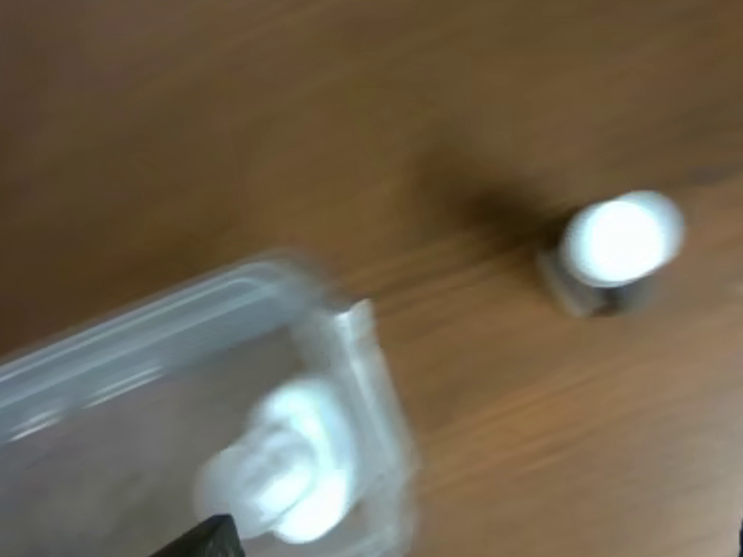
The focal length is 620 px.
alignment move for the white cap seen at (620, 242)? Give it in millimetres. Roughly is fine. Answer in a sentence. Lining the jaws up with the white cap seen at (620, 242) requires a translation of 54mm right and 6mm up.
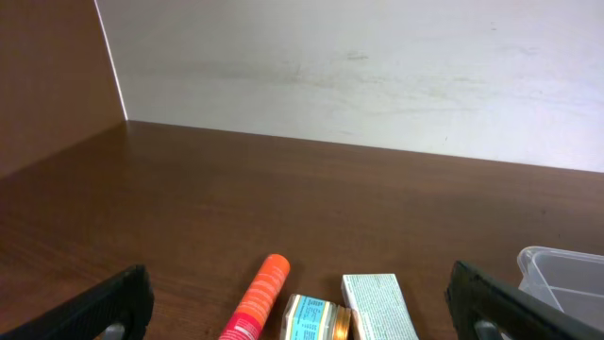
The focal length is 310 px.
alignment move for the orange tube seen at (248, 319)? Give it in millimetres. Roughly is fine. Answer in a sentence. Lining the jaws up with the orange tube seen at (248, 319) requires a translation of 43mm left and 142mm down.
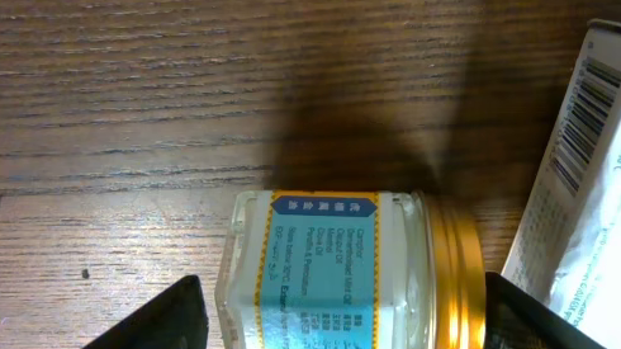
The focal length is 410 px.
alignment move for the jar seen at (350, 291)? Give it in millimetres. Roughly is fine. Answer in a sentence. Lining the jaws up with the jar seen at (350, 291) requires a translation of 2mm right and 15mm up.
